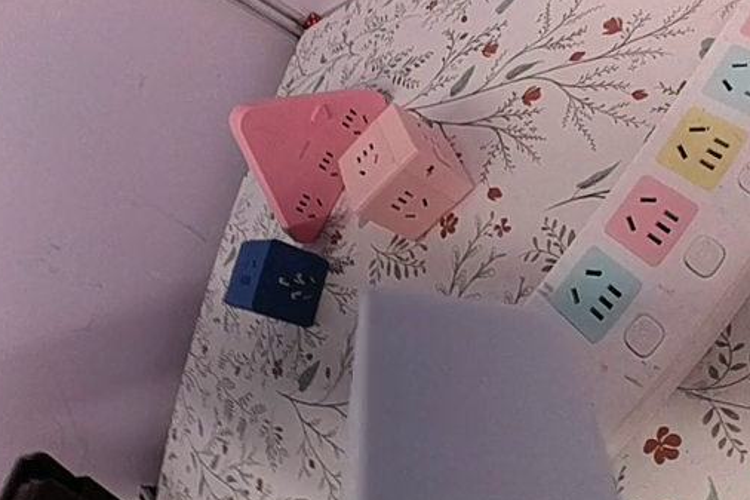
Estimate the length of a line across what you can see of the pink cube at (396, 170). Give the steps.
Actual span ≈ 7.5 cm
Endpoints: (362, 136), (441, 215)
Span in the image = √((441 - 362)² + (215 - 136)²) = 112 px
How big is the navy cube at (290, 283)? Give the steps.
Actual span ≈ 7.6 cm
Endpoints: (235, 267), (320, 292)
Span in the image = √((320 - 235)² + (292 - 267)²) = 89 px
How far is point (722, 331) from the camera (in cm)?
19.3
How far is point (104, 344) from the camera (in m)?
0.586
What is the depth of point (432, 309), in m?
0.071
